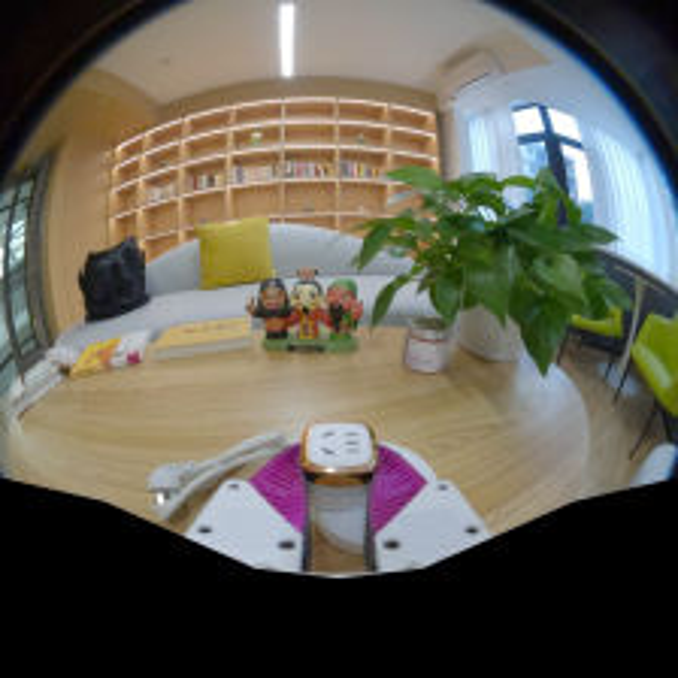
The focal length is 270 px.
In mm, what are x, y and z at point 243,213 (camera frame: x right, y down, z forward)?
(-1004, -1309, 2436)

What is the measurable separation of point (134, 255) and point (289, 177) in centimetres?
199.7

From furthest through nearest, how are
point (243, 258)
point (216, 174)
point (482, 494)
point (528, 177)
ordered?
point (216, 174) → point (243, 258) → point (528, 177) → point (482, 494)

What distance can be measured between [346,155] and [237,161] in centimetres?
117.8

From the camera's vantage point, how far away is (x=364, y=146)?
2.203 m

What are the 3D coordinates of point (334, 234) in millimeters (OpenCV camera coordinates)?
(-27, -584, 1418)

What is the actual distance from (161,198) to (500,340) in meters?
3.238

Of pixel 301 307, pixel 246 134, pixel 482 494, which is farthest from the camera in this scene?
pixel 246 134

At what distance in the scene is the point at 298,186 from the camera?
2.416 metres

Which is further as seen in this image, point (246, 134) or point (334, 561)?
point (246, 134)

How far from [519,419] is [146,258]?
10.668ft

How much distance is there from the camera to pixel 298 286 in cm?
44.9

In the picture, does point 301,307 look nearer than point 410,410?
No

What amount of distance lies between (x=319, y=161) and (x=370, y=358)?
273.0 centimetres

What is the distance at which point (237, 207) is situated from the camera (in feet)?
7.868

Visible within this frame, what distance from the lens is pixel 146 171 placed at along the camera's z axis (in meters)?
1.810

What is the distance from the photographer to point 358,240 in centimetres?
142.7

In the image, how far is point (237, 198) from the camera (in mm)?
2359

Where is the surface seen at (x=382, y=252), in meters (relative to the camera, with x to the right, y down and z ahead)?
(0.241, -0.471, 1.400)

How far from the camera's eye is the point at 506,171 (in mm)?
1802

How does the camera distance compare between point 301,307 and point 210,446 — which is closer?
point 210,446

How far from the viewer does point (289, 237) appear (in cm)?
134.5

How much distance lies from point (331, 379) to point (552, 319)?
301 millimetres
